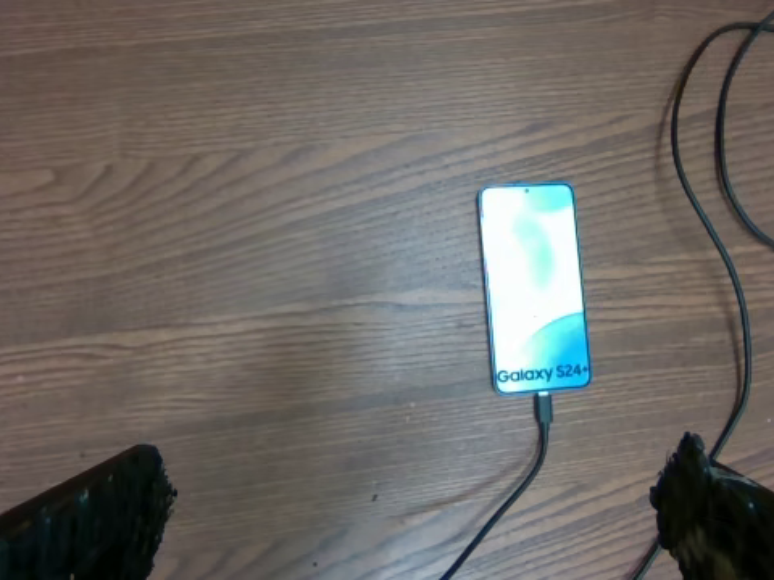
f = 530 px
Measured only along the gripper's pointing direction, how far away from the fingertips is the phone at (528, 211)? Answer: About 31.7 cm.
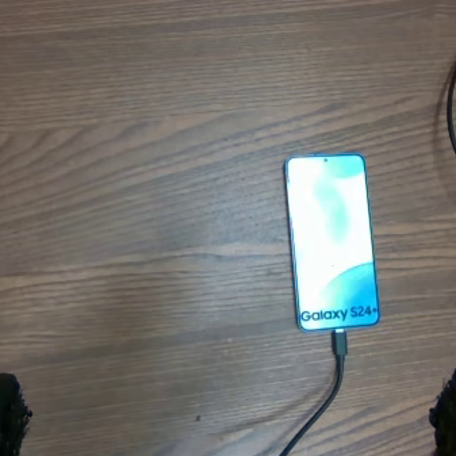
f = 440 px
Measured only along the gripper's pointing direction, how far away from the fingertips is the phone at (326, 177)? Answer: About 31.7 cm.
